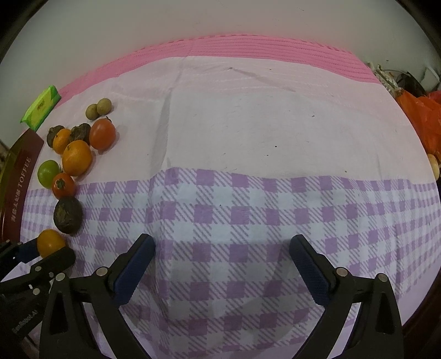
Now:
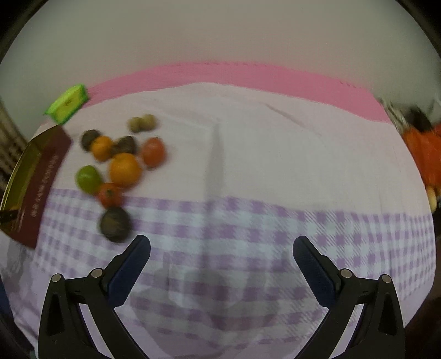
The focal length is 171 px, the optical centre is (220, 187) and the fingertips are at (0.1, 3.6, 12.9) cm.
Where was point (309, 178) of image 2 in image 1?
[280, 139]
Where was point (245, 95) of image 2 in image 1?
[206, 62]
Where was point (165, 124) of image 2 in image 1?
[119, 106]
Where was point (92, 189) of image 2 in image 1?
[50, 183]
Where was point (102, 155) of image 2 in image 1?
[61, 147]
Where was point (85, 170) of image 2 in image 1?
[45, 165]
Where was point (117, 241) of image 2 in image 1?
[71, 232]
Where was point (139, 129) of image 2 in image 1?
[96, 116]
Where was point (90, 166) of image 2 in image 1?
[50, 160]
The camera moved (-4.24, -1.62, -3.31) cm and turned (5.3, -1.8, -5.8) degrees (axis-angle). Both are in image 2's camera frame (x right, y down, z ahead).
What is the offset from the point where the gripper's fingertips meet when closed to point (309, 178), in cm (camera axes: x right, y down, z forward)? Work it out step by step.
Match in image 1: (280, 139)
Lens distortion: too large to triangulate
Depth by eye ≈ 18.5 cm
Right of the camera ≈ 10.7 cm
Down from the camera ≈ -1.0 cm
From the fingertips = (right, down, depth) - fingertips = (10.7, -1.0, 18.5) - (0.1, 3.6, 12.9) = (10.6, -4.6, 5.6) cm
If I closed now, would that point be between the fingertips? no
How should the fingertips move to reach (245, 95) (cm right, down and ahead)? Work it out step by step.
Match in image 1: (206, 62)
Lens distortion: too large to triangulate
Depth by eye ≈ 28.6 cm
Right of the camera ≈ 4.7 cm
Down from the camera ≈ -17.4 cm
From the fingertips = (right, down, depth) - fingertips = (4.7, -17.4, 28.6) - (0.1, 3.6, 12.9) = (4.6, -21.0, 15.7) cm
If I closed now, would that point be between the fingertips? no
